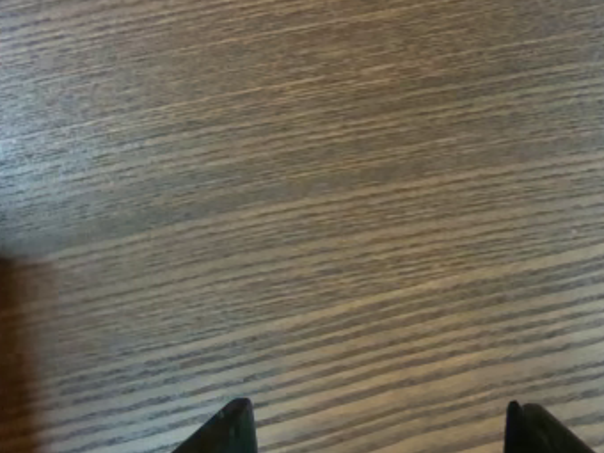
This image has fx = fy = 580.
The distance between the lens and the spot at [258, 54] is 16.2 cm.
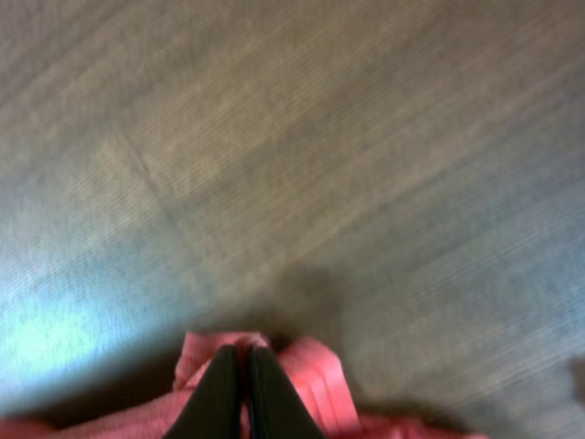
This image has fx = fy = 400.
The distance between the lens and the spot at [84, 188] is 18.2 cm.
